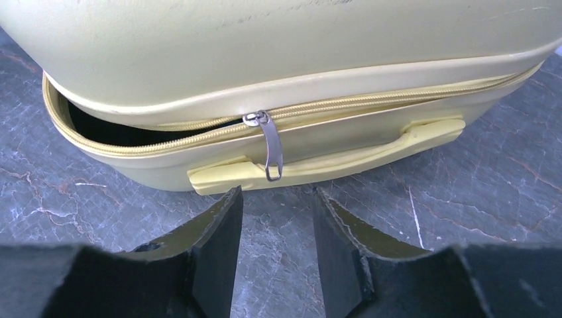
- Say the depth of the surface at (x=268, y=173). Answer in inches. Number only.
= 7.9
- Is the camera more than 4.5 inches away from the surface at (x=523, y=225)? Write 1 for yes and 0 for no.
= 1
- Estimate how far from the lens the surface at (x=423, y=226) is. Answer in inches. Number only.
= 10.6
